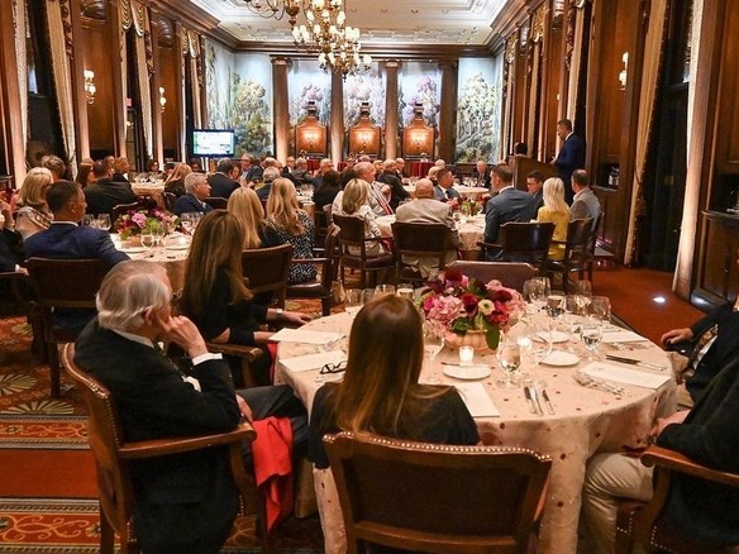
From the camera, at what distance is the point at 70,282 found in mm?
4363

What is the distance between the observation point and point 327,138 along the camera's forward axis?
2110cm

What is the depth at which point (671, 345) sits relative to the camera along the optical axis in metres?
3.36

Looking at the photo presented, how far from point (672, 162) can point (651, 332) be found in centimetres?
388

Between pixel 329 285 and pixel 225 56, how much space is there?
53.7 ft

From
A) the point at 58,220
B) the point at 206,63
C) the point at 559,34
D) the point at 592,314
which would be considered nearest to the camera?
the point at 592,314

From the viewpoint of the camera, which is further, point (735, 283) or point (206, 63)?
point (206, 63)

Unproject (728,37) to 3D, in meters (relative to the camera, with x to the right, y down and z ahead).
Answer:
(3.45, -2.30, 6.83)

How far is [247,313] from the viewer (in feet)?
12.3

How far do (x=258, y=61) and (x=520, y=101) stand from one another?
27.5 feet

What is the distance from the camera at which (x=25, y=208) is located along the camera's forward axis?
19.3 ft

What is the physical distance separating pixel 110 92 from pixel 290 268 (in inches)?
381

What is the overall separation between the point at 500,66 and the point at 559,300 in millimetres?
18637

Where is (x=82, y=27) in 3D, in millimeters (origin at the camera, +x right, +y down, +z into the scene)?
(-4846, -4233, 12496)

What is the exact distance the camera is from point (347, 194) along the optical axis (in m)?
7.19

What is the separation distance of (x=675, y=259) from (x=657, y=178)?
108cm

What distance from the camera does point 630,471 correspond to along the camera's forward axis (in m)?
2.36

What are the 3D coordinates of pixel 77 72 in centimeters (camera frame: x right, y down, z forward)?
(-449, -315, 1137)

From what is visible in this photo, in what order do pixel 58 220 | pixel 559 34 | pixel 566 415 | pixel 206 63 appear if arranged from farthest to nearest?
pixel 206 63
pixel 559 34
pixel 58 220
pixel 566 415

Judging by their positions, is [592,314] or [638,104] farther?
[638,104]

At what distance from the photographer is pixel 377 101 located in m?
21.5

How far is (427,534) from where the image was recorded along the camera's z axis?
5.92 feet
